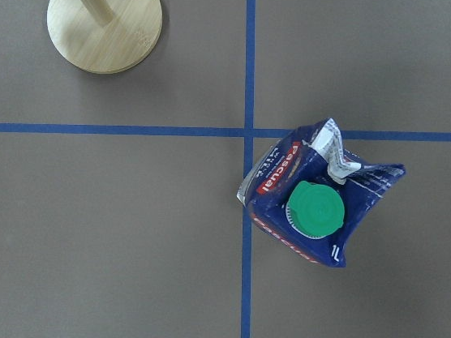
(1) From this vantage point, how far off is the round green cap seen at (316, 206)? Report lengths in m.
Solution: approx. 0.219 metres
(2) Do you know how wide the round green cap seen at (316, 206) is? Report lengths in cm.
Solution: approx. 3.4 centimetres
